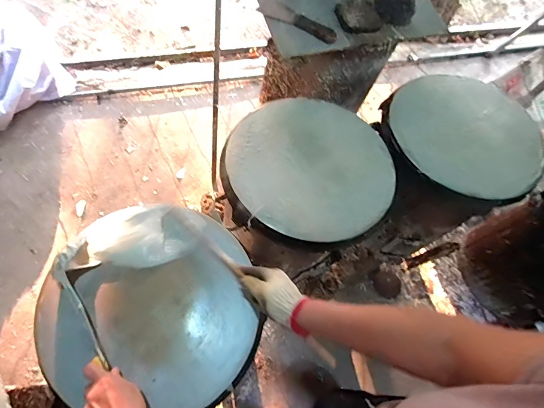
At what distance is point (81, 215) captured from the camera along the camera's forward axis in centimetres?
152.5

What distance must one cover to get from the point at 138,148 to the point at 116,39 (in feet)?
3.271

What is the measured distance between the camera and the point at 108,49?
7.106 feet

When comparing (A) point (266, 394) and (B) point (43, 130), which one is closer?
(A) point (266, 394)

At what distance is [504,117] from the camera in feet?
3.163

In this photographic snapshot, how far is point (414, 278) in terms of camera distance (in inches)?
66.11

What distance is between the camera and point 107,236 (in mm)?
639

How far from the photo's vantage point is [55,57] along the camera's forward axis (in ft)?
6.101

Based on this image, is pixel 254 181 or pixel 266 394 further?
pixel 266 394

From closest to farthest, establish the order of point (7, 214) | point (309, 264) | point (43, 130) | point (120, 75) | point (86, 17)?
1. point (309, 264)
2. point (7, 214)
3. point (43, 130)
4. point (120, 75)
5. point (86, 17)

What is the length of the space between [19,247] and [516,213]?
76.50 inches

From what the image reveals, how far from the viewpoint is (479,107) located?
982mm

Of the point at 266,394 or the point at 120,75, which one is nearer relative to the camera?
the point at 266,394

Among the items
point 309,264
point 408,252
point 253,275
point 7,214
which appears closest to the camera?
point 253,275

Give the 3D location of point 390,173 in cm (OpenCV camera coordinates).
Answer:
(28.4, -7.5, 86.1)

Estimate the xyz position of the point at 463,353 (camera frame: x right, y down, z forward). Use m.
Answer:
(0.209, 0.164, 0.398)

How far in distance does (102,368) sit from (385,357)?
0.397 m

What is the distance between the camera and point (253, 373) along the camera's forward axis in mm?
1355

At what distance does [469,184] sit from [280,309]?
2.020 ft

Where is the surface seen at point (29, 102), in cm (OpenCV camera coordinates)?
(-128.8, -54.3, 170.0)

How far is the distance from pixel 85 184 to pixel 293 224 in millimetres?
1298

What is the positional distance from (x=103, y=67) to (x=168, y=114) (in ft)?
1.787

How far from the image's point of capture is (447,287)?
1690 millimetres
